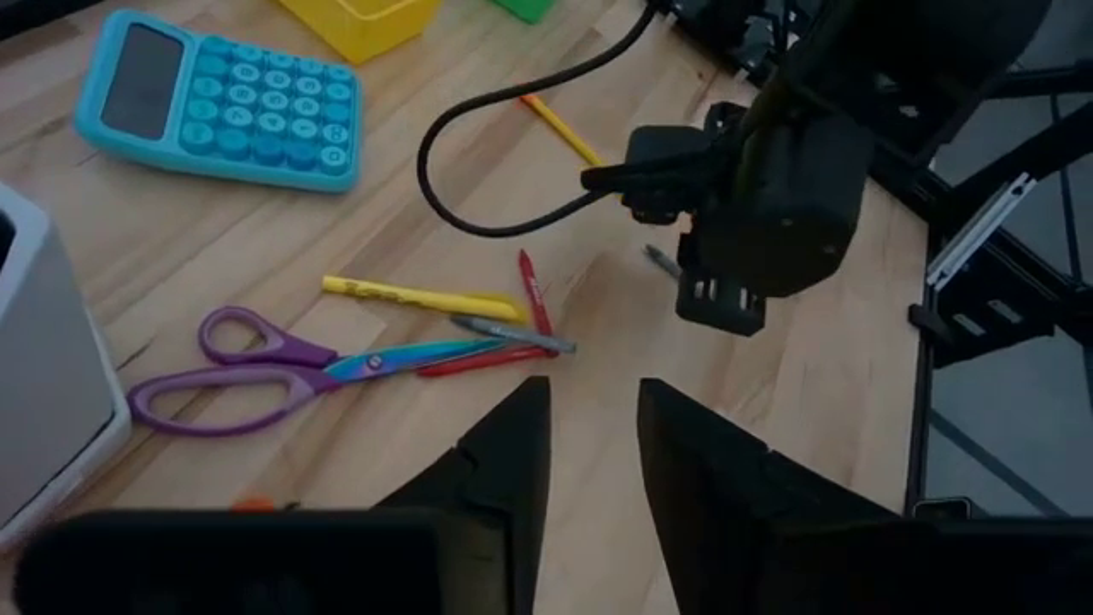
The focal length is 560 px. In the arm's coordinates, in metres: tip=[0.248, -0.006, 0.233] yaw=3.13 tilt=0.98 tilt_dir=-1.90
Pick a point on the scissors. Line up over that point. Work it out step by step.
Scissors: pixel (291, 361)
Where the gripper would land: (383, 564)
Gap right in the picture ≈ -0.070 m
Gap up in the picture ≈ 0.102 m
Picture right, in the arm's axes = (cos(yaw), sin(yaw)) = (cos(3.13), sin(3.13)) = (-1.000, 0.012)
Picture up, in the arm's axes = (-sin(yaw), cos(yaw)) = (-0.012, -1.000)
Move = gap right × picture right + gap up × picture up = -0.070 × (-1.000, 0.012) + 0.102 × (-0.012, -1.000) = (0.069, -0.103) m
New position = tip + move = (0.248, -0.006) + (0.069, -0.103) = (0.317, -0.109) m
Length of the move = √(0.069² + (-0.103)²) = 0.124 m
Lined up before the move (within 0.02 m)? 0.124 ≥ 0.02, so no
